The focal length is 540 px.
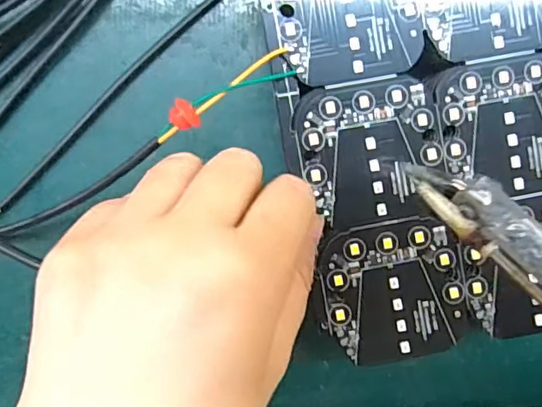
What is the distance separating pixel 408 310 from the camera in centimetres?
21.0

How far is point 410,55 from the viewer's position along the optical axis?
19.7 cm

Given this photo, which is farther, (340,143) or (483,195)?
(340,143)

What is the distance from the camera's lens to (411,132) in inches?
7.93

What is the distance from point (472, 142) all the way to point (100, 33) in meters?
0.158

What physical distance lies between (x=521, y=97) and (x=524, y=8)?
0.109ft

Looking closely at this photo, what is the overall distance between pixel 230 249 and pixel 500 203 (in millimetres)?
80

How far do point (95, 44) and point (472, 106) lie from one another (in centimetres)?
15.6

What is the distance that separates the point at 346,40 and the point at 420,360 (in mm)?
149

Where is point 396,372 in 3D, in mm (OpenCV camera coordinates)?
(58, 77, 251)

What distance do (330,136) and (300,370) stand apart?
0.110 m

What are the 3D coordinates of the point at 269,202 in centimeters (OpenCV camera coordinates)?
(0.0, -0.1, 16.5)

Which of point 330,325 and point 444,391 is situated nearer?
point 330,325

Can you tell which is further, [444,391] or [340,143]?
[444,391]

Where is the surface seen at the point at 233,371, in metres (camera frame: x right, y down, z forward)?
(-0.010, 0.044, 0.146)

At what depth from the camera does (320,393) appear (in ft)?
0.818

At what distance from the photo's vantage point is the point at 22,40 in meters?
0.228

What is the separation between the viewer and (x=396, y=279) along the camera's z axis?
20.9cm

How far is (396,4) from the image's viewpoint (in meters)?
0.195

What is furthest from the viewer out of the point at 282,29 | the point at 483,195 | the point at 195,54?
the point at 195,54

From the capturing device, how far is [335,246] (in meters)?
0.207

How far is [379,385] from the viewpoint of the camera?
25.1 centimetres

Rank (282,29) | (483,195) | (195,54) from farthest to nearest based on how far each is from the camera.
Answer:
(195,54) → (282,29) → (483,195)
